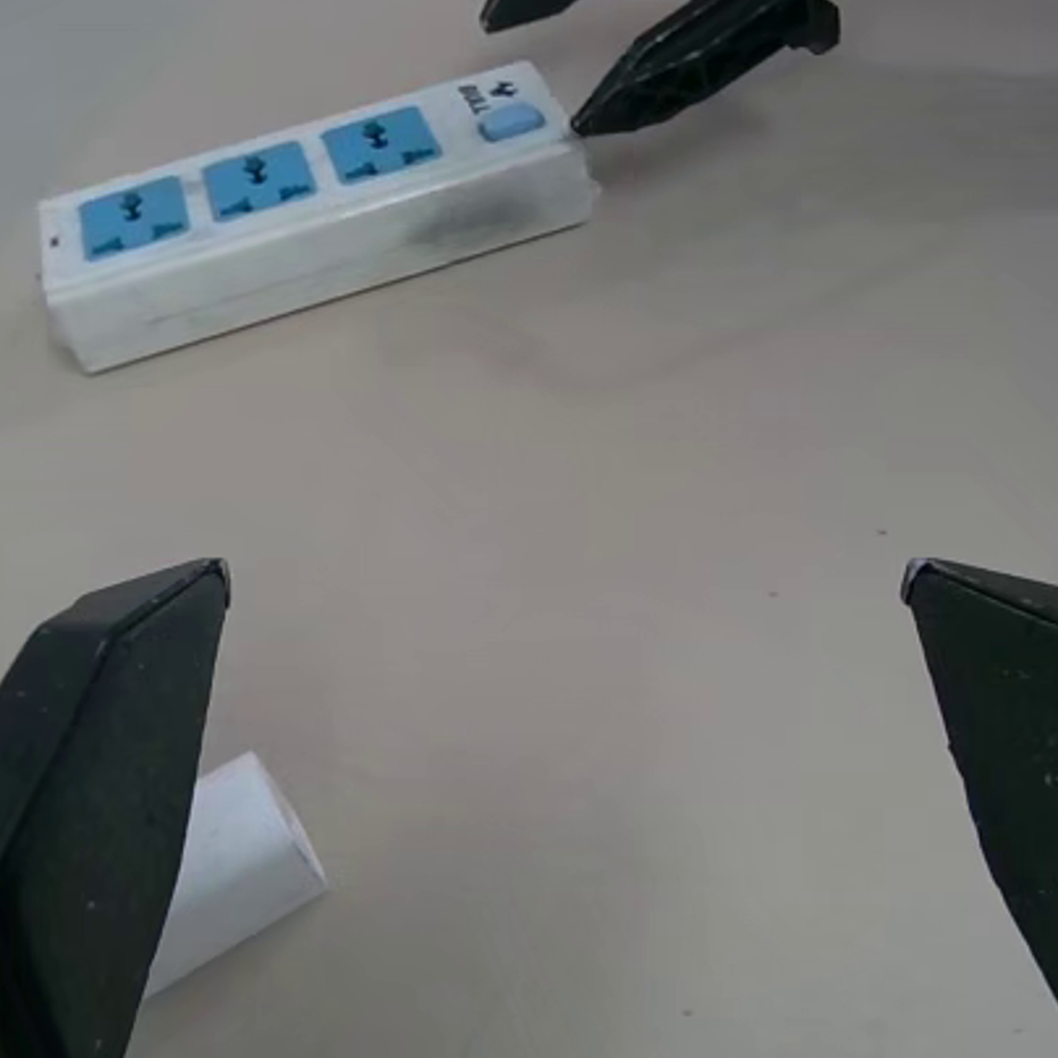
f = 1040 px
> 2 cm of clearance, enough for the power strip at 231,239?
No.
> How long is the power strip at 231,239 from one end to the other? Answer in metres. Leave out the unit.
0.169
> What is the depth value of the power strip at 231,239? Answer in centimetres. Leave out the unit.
31.5
